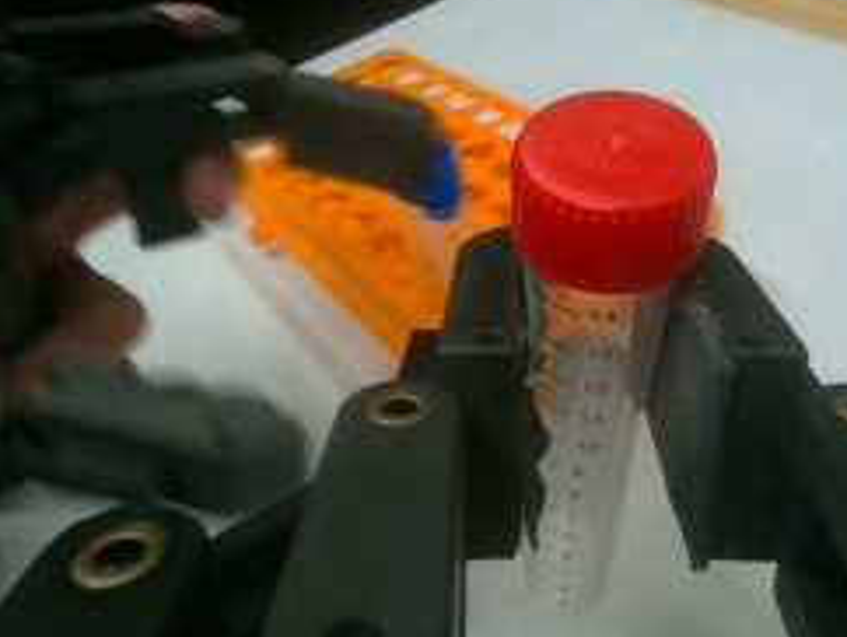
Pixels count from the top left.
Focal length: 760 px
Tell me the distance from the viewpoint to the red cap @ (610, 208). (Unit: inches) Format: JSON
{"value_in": 2.5}
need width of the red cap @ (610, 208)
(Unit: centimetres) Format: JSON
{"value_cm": 1.7}
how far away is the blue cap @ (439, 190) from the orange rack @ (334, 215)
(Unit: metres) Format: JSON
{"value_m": 0.131}
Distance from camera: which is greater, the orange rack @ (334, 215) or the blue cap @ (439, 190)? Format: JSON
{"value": "orange rack"}
